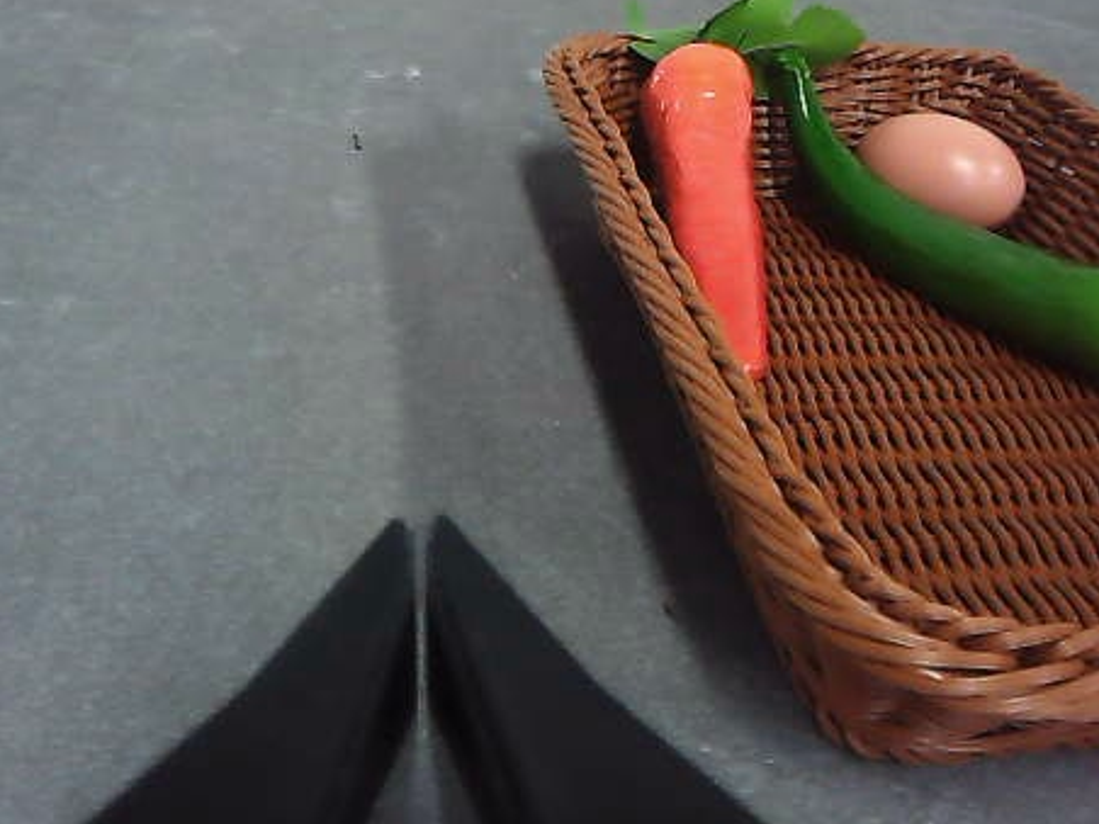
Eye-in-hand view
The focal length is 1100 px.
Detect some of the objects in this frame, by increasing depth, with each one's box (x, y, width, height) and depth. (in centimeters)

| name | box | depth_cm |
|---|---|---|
| red carrot | [642, 41, 126, 338] | 37.8 |
| brown egg | [858, 112, 168, 116] | 39.1 |

